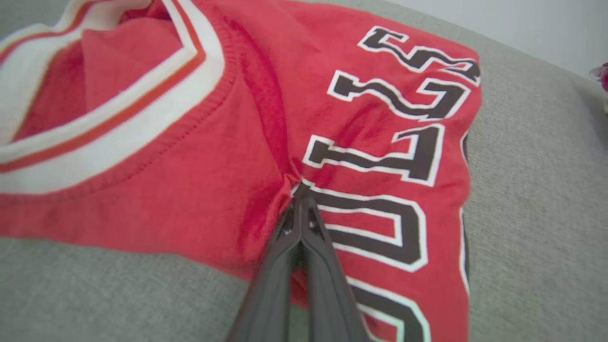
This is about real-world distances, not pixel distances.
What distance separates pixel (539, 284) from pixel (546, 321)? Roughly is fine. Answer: 14 mm
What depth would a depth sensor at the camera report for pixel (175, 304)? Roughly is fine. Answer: 90 mm
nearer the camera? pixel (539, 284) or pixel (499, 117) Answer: pixel (539, 284)
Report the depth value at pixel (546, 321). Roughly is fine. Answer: 89 mm
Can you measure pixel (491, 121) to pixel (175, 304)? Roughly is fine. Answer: 193 mm
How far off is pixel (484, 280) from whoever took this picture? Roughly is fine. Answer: 95 mm
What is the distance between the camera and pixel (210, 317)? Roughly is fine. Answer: 88 mm
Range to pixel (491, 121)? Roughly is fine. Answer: 141 mm
